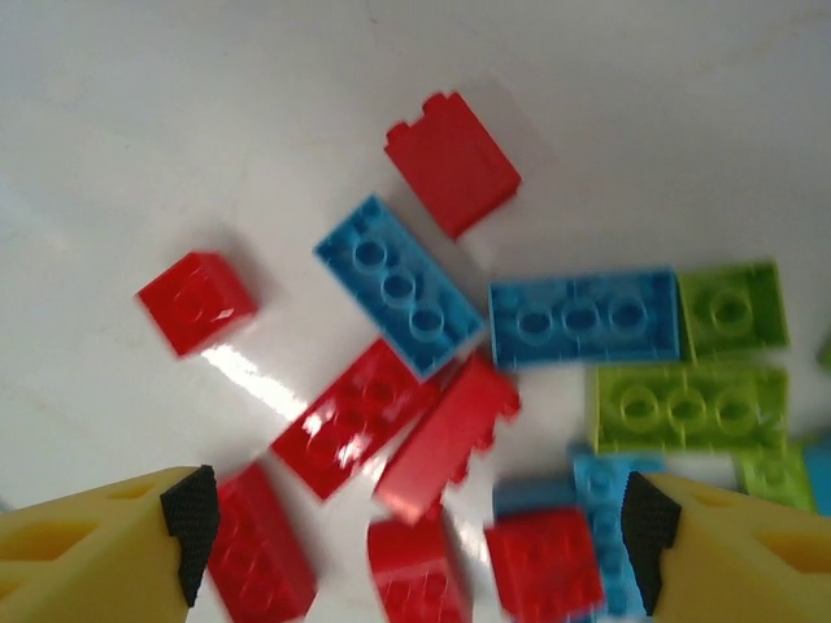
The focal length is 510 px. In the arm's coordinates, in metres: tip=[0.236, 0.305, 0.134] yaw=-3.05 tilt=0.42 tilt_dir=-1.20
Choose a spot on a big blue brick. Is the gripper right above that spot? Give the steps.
Big blue brick: at (422, 314)
Where the gripper would land: (448, 393)
Error right in the image: about -0.011 m
Error up in the image: about 0.027 m
Image right, in the arm's axes = (cos(yaw), sin(yaw)) = (cos(-3.05), sin(-3.05)) = (-0.996, -0.091)
Image up, in the arm's axes = (-sin(yaw), cos(yaw)) = (0.091, -0.996)
Move = error right * image right + error up * image up = -0.011 * (-0.996, -0.091) + 0.027 * (0.091, -0.996) = (0.013, -0.026) m
Goal = tip + move = (0.236, 0.305) + (0.013, -0.026) = (0.249, 0.279) m
Distance to move = sqrt(0.013^2 + (-0.026)^2) = 0.029 m
Lined up (within 0.02 m)? 0.029 >= 0.02, so no
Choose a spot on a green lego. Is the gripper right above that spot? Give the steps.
Green lego: at (714, 408)
Where the gripper would land: (448, 393)
Error right in the image: about 0.092 m
Error up in the image: about -0.003 m
Image right, in the arm's axes = (cos(yaw), sin(yaw)) = (cos(-3.05), sin(-3.05)) = (-0.996, -0.091)
Image up, in the arm's axes = (-sin(yaw), cos(yaw)) = (0.091, -0.996)
Move = error right * image right + error up * image up = 0.092 * (-0.996, -0.091) + (-0.003) * (0.091, -0.996) = (-0.092, -0.005) m
Goal = tip + move = (0.236, 0.305) + (-0.092, -0.005) = (0.144, 0.300) m
Distance to move = sqrt((-0.092)^2 + (-0.005)^2) = 0.092 m
Lined up (within 0.02 m)? 0.092 >= 0.02, so no
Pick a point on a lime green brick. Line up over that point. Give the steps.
Lime green brick: at (769, 476)
Where the gripper would land: (448, 393)
Error right in the image: about 0.118 m
Error up in the image: about -0.032 m
Image right, in the arm's axes = (cos(yaw), sin(yaw)) = (cos(-3.05), sin(-3.05)) = (-0.996, -0.091)
Image up, in the arm's axes = (-sin(yaw), cos(yaw)) = (0.091, -0.996)
Move = error right * image right + error up * image up = 0.118 * (-0.996, -0.091) + (-0.032) * (0.091, -0.996) = (-0.120, 0.021) m
Goal = tip + move = (0.236, 0.305) + (-0.120, 0.021) = (0.116, 0.326) m
Distance to move = sqrt((-0.120)^2 + 0.021^2) = 0.122 m
Already lined up (within 0.02 m)? 0.122 >= 0.02, so no
